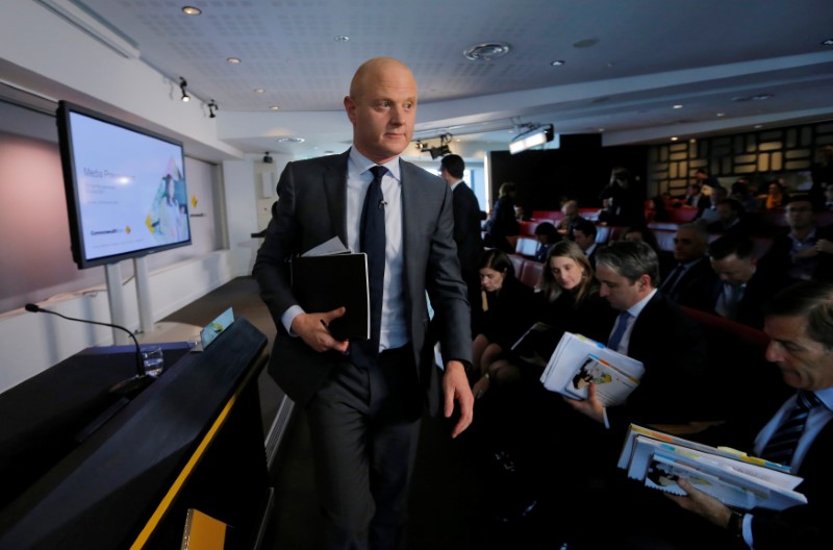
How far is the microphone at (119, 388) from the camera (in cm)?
114.6
